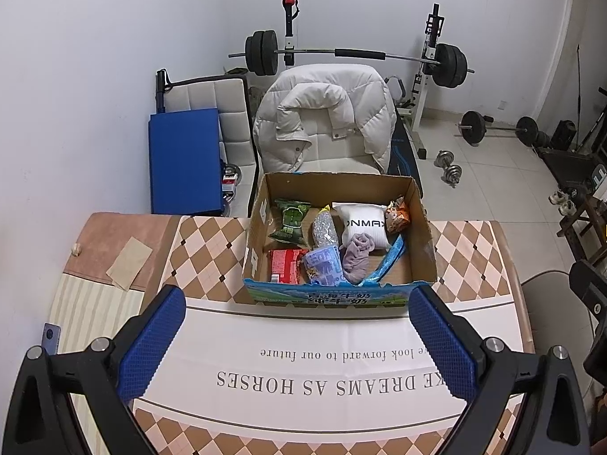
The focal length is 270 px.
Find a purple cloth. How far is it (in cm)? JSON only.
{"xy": [356, 256], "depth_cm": 48.9}
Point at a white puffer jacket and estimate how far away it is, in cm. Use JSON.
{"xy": [371, 104], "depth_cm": 102.1}
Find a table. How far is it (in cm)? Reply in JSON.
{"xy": [338, 367], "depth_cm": 42.6}
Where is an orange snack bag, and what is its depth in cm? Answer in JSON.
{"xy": [398, 214], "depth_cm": 54.5}
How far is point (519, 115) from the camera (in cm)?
197.6
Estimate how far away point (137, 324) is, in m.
0.081
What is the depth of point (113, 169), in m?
0.774
